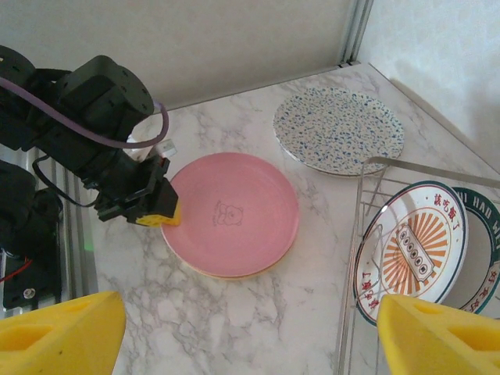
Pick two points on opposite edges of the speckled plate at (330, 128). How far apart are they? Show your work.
Actual size ~ 25.0 cm
Edge pixels: (275, 116), (402, 147)
Size in the image = sqrt((402 - 275)**2 + (147 - 116)**2) = 131 px
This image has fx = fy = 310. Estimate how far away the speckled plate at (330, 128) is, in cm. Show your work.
Depth = focal length * actual size / size in the image = 310 * 25.0 / 131 = 59.2 cm
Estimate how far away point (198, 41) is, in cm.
65.5
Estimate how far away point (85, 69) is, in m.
0.29
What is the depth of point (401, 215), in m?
0.40
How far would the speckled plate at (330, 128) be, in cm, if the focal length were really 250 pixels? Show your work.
Depth = focal length * actual size / size in the image = 250 * 25.0 / 131 = 47.7 cm
